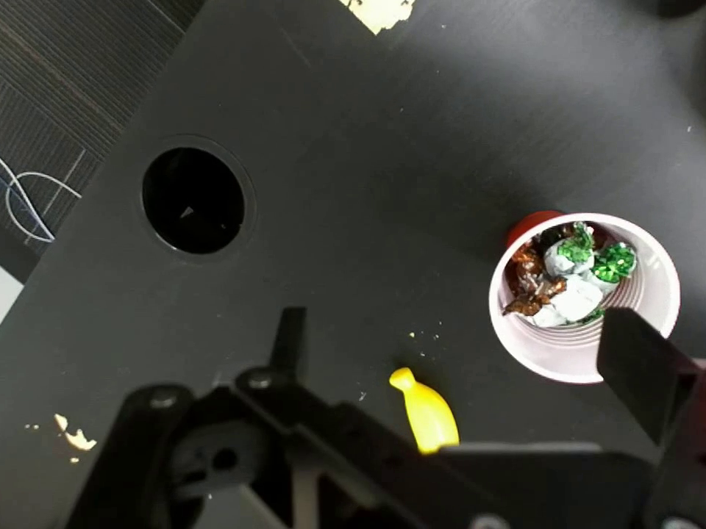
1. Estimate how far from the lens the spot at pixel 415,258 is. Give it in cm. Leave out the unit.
35.1
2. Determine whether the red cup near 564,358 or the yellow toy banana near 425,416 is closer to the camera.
red cup
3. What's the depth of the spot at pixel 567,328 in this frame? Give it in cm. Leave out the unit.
28.2
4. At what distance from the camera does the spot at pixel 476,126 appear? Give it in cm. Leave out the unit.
31.7
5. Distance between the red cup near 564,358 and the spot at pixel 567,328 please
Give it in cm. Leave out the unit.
2.2
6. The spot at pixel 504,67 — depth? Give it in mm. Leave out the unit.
303
